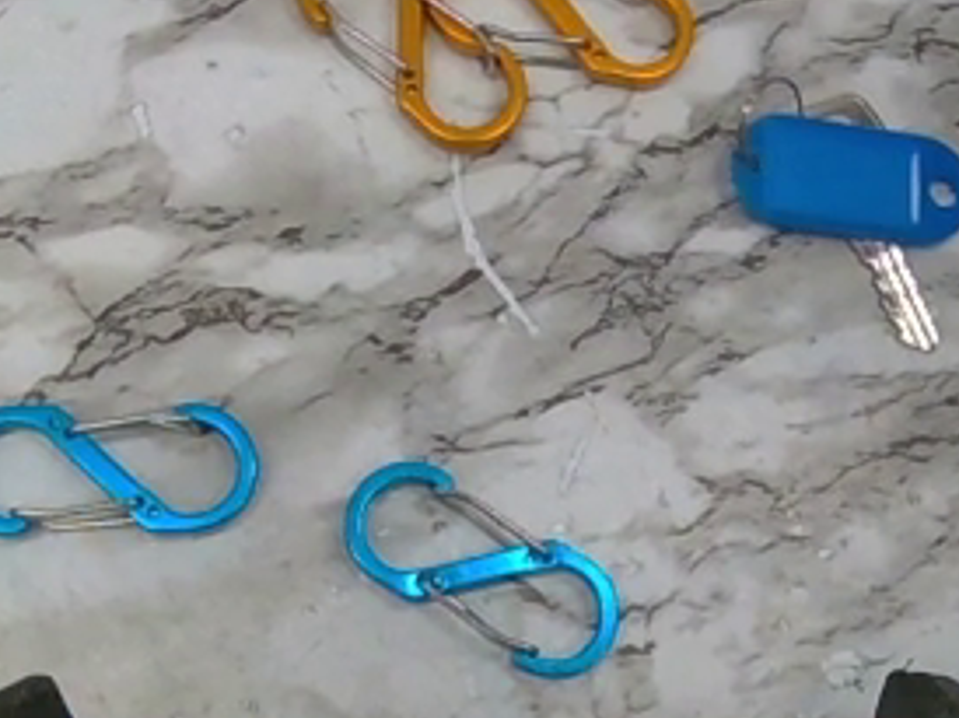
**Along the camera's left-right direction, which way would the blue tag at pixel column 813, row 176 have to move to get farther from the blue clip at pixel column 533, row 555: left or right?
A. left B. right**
B

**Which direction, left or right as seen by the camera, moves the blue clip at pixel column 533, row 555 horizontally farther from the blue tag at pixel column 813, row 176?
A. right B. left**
B

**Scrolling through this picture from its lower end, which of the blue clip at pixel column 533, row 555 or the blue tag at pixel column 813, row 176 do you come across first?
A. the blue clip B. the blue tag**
A

